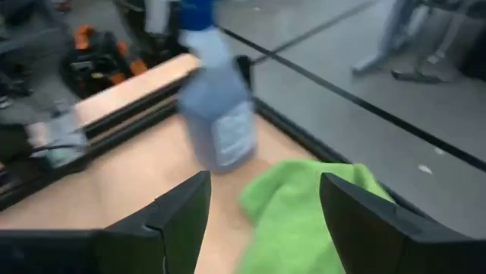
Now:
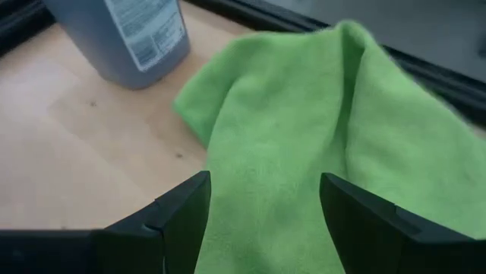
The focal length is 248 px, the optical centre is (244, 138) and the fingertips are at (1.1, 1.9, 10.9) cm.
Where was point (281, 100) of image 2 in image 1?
[308, 205]
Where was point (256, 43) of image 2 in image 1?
[297, 165]
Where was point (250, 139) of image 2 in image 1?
[284, 228]
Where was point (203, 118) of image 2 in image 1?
[257, 205]
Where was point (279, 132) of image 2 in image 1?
[303, 228]
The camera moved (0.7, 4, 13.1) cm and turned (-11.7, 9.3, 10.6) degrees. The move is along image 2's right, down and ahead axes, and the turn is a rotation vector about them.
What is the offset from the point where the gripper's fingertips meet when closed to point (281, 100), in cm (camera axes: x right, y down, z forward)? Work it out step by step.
Match in image 1: (308, 205)
Lens distortion: small
With the camera's turn undone = (308, 205) rotated by (11.7, -9.3, -10.6) degrees = (271, 143)
Shift in y = 143 - 100 = 43 px
Pixels from centre = 143 - 138 = 5 px
Depth = (focal length * move down - pixels from centre * move ahead) / shift = (248 * 4 - 5 * 13.1) / 43 = (992 - 65.5) / 43 = 926.5 / 43 = 21.5 cm
Right of the camera = (x - centre x) * depth / focal length = (281 - 244) * 21.5 / 248 = 3.2 cm
Down from the camera = (y - centre y) * depth / focal length = (100 - 138) * 21.5 / 248 = -3.3 cm
Offset = (right, down, depth) - fingertips = (3.2, -3.3, 21.5) - (1.1, 1.9, 10.9) = (2.1, -5.2, 10.6) cm
Between the fingers? no
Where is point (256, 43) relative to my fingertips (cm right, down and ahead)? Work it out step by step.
Match in image 1: (297, 165)
Lens distortion: small
With the camera's turn undone = (297, 165) rotated by (11.7, -9.3, -10.6) degrees = (255, 108)
Shift in y = 108 - 43 = 65 px
Pixels from centre = 108 - 138 = -30 px
Depth = (focal length * move down - pixels from centre * move ahead) / shift = (248 * 4 - (-30) * 13.1) / 65 = (992 - (-393)) / 65 = 1385 / 65 = 21.3 cm
Right of the camera = (x - centre x) * depth / focal length = (256 - 244) * 21.3 / 248 = 1.0 cm
Down from the camera = (y - centre y) * depth / focal length = (43 - 138) * 21.3 / 248 = -8.2 cm
Offset = (right, down, depth) - fingertips = (1.0, -8.2, 21.3) - (1.1, 1.9, 10.9) = (-0.1, -10.1, 10.4) cm
Between the fingers? no
